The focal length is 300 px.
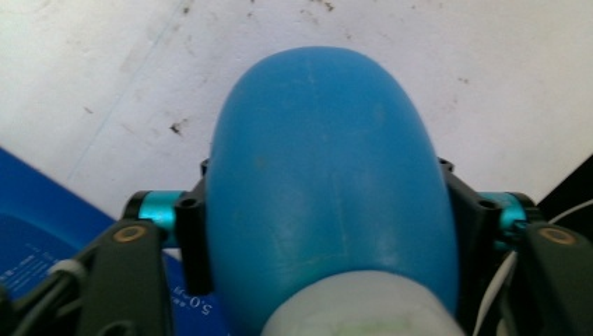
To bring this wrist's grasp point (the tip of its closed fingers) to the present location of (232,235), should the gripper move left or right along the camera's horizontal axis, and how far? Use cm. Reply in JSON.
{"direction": "left", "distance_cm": 2.4}

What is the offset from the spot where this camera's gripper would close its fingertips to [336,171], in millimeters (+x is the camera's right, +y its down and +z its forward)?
(0, -7, -44)

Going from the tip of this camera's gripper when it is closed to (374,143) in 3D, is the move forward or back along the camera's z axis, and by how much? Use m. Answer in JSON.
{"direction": "back", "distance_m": 0.040}

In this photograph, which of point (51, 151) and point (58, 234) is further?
point (51, 151)

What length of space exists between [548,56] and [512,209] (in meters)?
0.192

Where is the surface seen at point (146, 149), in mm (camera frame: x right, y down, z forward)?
(-106, -13, 213)

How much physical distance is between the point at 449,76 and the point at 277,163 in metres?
0.189

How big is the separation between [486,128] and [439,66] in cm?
6.0

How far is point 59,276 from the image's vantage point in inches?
2.57

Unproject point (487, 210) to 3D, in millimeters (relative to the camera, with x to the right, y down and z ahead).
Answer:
(49, 11, 78)

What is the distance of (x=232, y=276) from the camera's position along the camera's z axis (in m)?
0.069

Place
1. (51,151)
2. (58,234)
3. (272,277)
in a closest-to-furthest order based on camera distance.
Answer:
(272,277), (58,234), (51,151)

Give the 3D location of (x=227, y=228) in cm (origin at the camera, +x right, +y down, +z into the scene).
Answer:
(-1.6, 1.4, 7.2)

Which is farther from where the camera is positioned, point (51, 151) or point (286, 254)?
point (51, 151)

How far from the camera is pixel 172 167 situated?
0.218 m

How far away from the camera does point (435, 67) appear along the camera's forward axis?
0.208m

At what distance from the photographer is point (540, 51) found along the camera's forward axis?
0.209 metres

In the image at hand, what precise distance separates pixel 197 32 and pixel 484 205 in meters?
0.186

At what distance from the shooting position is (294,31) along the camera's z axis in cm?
19.6

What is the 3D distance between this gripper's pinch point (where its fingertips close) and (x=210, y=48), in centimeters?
13.5

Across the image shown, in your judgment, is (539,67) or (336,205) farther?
(539,67)

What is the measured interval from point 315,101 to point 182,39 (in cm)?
15.4

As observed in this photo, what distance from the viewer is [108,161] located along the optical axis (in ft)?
0.700

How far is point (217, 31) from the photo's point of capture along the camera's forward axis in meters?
0.193

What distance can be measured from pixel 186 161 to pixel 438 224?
0.184 meters

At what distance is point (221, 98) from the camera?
0.206 m

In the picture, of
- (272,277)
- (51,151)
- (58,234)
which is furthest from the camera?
(51,151)
